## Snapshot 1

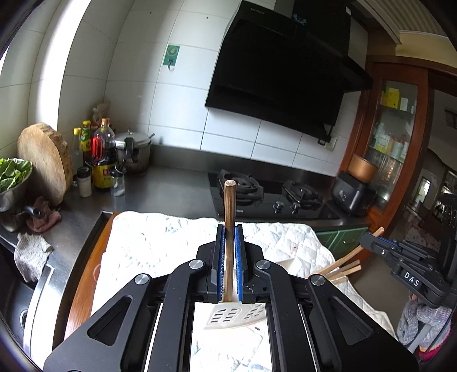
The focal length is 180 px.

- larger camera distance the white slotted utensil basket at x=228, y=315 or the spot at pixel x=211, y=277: white slotted utensil basket at x=228, y=315
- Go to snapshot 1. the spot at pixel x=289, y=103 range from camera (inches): 37
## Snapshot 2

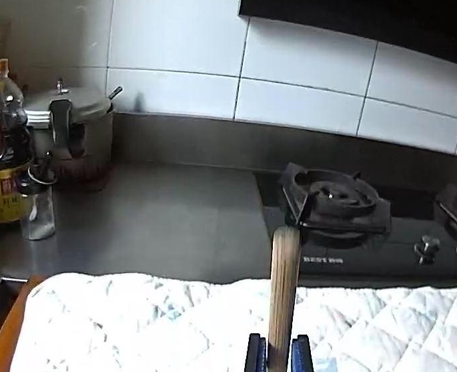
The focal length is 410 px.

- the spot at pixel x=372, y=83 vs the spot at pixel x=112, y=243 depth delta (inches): 13
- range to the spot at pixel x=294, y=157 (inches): 41
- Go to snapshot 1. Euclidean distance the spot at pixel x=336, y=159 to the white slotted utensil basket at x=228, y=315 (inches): 57
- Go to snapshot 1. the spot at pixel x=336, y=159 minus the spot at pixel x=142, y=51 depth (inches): 24
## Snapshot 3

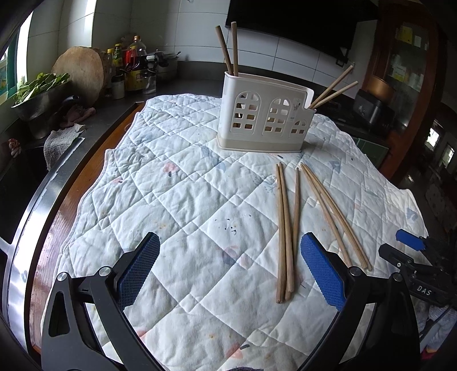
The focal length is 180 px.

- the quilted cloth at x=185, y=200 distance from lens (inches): 9
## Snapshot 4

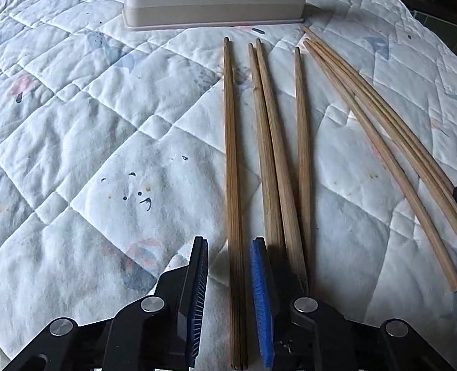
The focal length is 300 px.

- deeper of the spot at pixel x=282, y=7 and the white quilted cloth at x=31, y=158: spot at pixel x=282, y=7
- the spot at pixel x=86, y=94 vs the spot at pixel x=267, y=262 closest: spot at pixel x=267, y=262
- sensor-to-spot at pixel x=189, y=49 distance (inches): 9
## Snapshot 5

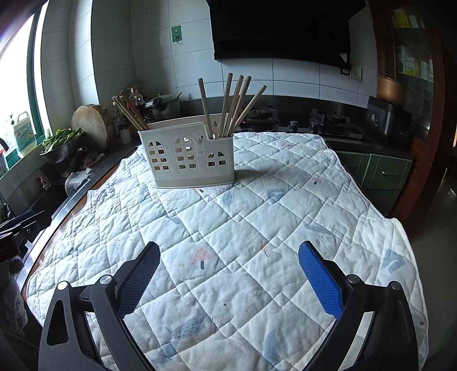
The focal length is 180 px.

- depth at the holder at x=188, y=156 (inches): 14
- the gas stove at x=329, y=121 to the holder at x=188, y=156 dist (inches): 32
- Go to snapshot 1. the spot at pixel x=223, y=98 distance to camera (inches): 34
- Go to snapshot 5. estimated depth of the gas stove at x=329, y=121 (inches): 30
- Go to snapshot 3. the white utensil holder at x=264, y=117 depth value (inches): 12
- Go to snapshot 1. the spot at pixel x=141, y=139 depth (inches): 29
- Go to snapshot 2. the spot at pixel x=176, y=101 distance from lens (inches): 40
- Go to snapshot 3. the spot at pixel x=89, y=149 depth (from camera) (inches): 13
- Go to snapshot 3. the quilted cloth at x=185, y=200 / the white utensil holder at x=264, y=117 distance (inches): 8
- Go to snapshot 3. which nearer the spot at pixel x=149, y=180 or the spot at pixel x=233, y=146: spot at pixel x=149, y=180
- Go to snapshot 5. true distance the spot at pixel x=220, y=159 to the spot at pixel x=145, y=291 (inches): 11
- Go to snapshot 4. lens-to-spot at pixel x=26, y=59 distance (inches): 8
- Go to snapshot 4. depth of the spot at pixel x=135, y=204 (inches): 6
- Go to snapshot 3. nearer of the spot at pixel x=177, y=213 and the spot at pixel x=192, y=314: spot at pixel x=192, y=314
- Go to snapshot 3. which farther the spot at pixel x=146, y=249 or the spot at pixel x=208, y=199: spot at pixel x=208, y=199
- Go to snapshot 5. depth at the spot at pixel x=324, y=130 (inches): 30
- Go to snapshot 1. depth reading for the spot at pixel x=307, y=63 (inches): 31
